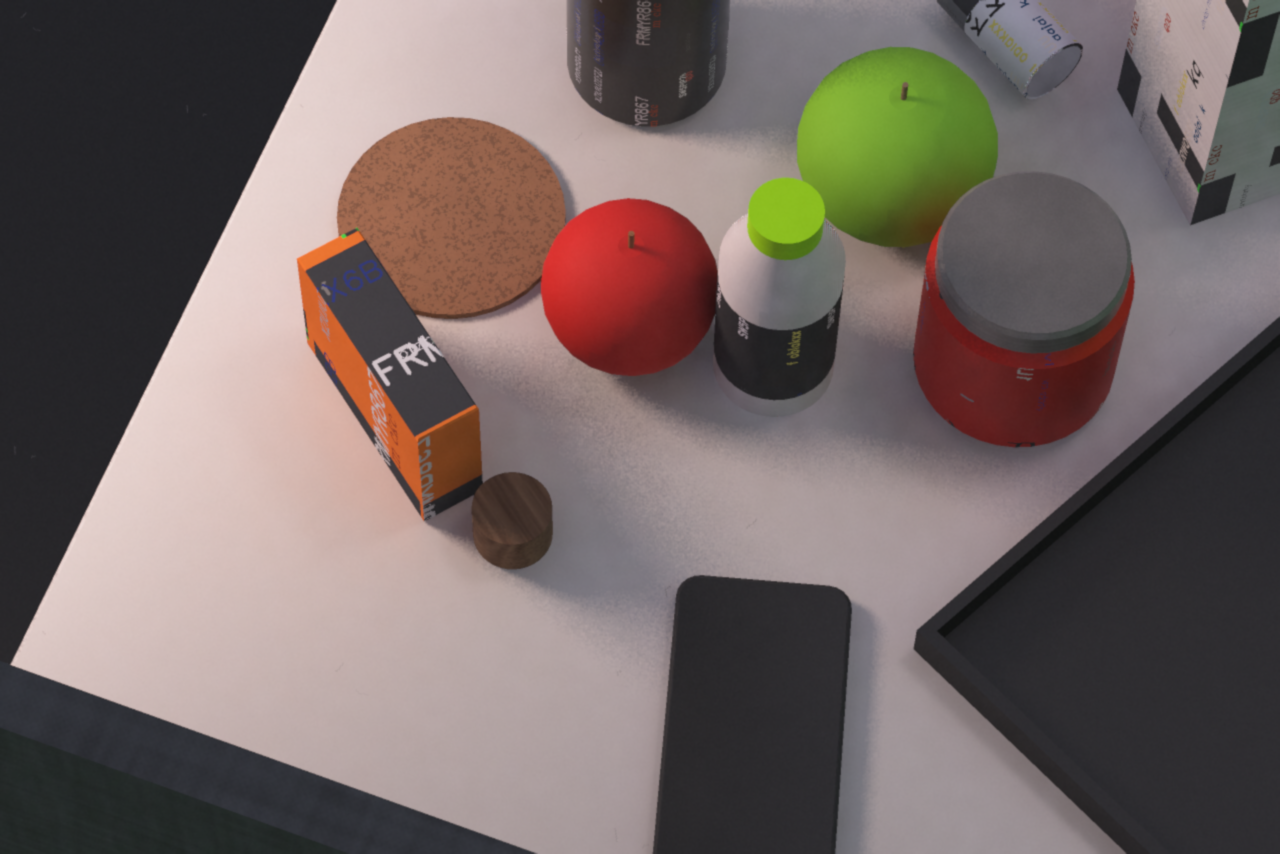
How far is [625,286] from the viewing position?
1.639 meters

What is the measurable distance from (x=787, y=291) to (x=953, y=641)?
160 mm

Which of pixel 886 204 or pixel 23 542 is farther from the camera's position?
pixel 23 542

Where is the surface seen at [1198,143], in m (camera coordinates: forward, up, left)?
(1.685, 0.118, -0.232)

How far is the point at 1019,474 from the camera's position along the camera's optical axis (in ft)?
5.494

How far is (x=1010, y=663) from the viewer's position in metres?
1.632

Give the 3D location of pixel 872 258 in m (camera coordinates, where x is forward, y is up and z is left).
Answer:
(1.721, 0.071, -0.099)

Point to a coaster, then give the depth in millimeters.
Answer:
(455, 214), 1724 millimeters

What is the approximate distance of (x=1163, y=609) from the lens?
64.71 inches

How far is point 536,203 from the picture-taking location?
1.727m

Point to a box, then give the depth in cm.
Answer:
(391,374), 161.0 cm

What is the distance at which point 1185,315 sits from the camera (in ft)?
5.611

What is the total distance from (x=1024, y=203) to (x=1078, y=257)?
1.26 inches

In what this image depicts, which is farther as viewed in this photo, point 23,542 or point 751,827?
point 23,542

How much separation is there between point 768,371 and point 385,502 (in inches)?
6.55

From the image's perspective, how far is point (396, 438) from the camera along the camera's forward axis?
5.347 feet

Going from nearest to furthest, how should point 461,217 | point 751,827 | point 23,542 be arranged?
1. point 751,827
2. point 461,217
3. point 23,542

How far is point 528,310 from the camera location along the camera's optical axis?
1707 mm

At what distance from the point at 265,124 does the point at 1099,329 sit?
1166 mm
